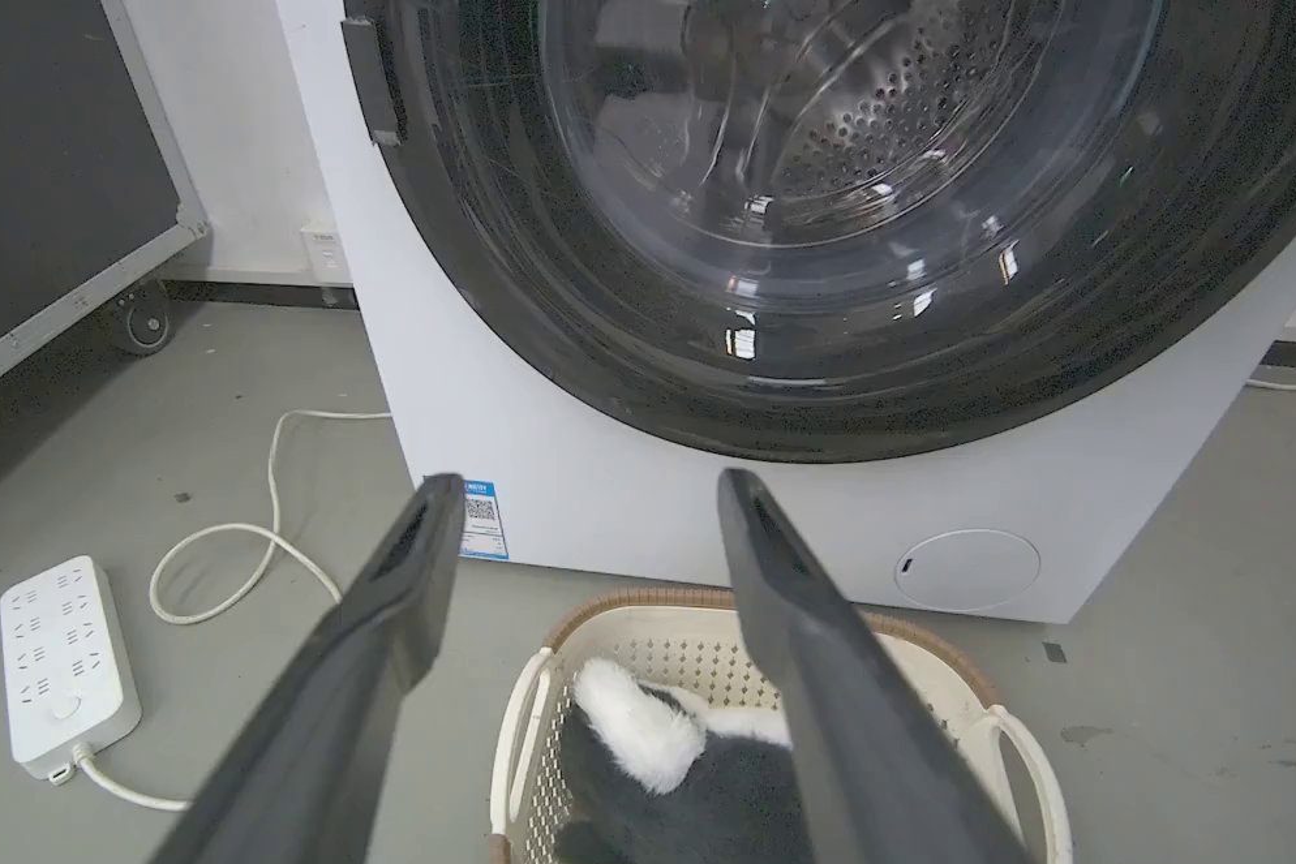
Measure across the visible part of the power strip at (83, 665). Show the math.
Actual span ≈ 10.9 cm
Edges: (6, 685), (127, 654)
Span in pixels = sqrt((127 - 6)^2 + (685 - 654)^2) = 125 px
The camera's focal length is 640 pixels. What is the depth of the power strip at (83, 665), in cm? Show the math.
Distance from the camera = focal length * actual span / span in pixels = 640 * 10.9 / 125 = 55.8 cm
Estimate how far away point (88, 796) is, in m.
0.516
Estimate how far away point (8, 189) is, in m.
0.762
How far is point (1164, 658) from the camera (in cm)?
57.4
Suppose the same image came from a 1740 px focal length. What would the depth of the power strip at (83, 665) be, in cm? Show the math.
Distance from the camera = focal length * actual span / span in pixels = 1740 * 10.9 / 125 = 151.7 cm
